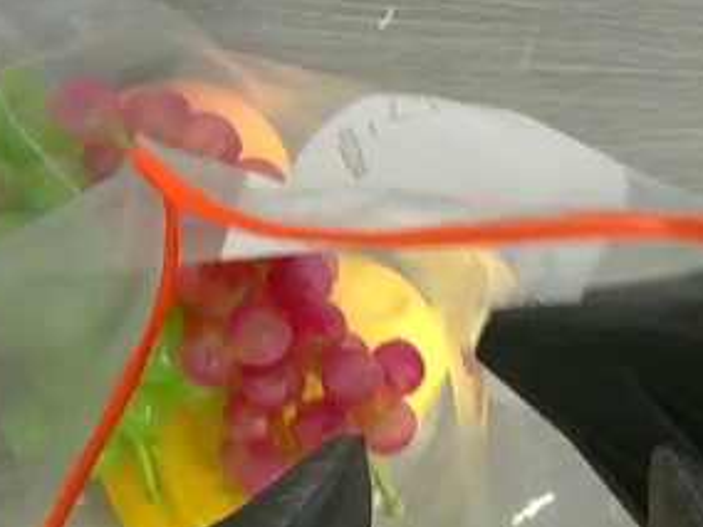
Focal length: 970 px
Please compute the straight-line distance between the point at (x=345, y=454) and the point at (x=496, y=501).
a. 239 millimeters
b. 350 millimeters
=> b. 350 millimeters
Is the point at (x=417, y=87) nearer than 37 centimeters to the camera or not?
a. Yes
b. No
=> b. No
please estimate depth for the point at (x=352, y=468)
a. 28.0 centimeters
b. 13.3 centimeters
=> b. 13.3 centimeters
